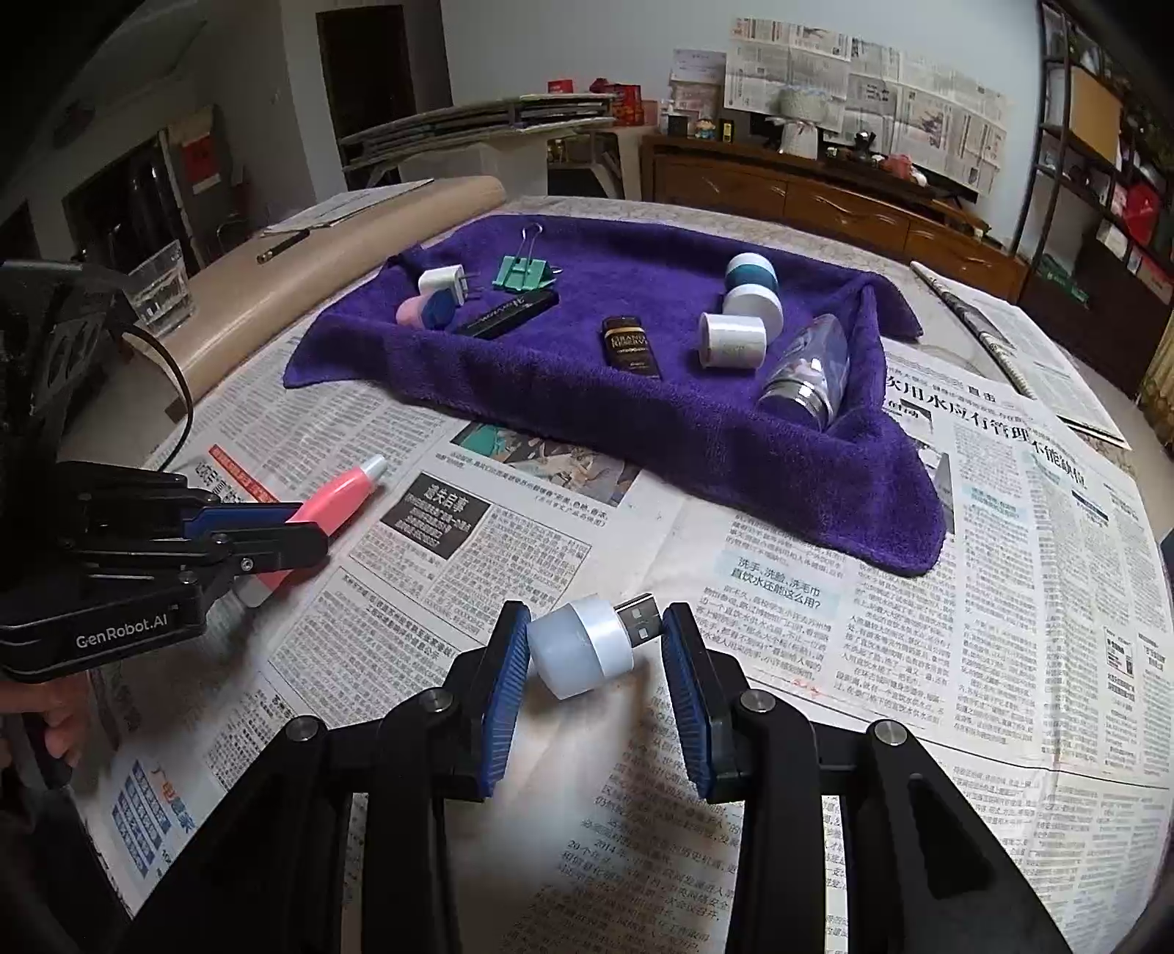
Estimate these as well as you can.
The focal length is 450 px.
For a loop over y counting up from 0 in top-left-origin pixel coordinates, which is reached first, the white plug or the white USB light? Return JSON. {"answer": "the white plug"}
If the white plug and the white USB light were towed in a line straight toward the camera, would the white plug be in front? Return JSON. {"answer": "no"}
